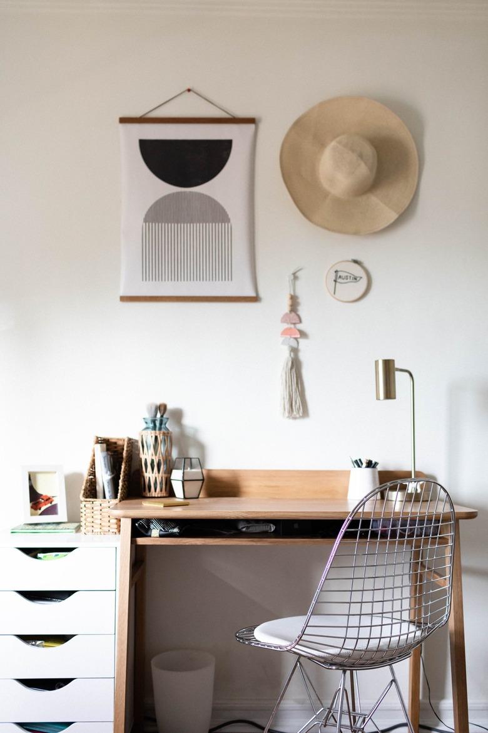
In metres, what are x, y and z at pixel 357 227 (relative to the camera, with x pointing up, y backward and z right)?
(0.54, -2.49, 0.44)

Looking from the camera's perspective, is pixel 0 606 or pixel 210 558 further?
pixel 210 558

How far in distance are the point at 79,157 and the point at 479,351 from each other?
1.74 meters

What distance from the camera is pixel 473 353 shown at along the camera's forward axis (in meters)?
2.50

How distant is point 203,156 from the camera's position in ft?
8.26

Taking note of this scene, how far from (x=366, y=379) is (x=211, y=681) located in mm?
1211

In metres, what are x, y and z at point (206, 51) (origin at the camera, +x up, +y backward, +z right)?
(1.24, -2.54, -0.15)

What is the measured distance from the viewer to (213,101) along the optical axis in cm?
253

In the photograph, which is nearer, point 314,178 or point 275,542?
point 275,542

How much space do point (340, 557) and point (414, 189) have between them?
142 centimetres

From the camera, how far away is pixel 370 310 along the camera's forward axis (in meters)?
2.51

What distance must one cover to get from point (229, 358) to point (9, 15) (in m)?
1.61

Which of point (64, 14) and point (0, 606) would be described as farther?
point (64, 14)

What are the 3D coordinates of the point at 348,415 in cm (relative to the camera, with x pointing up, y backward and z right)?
(-19, -248, 40)

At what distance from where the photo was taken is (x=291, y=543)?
1.96 meters

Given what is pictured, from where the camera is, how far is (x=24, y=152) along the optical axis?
8.27 ft

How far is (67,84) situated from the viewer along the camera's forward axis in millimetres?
2533

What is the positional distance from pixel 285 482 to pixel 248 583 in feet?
1.31

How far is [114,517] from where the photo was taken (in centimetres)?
209

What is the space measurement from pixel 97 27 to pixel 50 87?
300 mm

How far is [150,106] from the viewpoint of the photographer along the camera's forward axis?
2.53 metres
